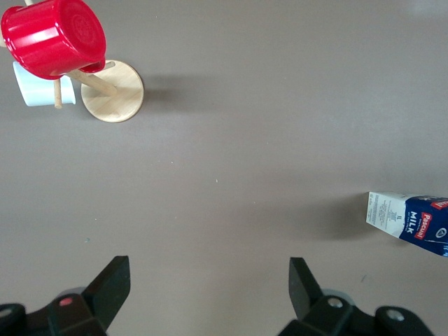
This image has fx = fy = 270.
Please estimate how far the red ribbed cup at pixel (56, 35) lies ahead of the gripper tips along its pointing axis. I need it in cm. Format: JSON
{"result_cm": 11.3}
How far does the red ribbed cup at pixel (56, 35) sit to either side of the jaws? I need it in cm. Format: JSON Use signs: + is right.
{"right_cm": -15.5}
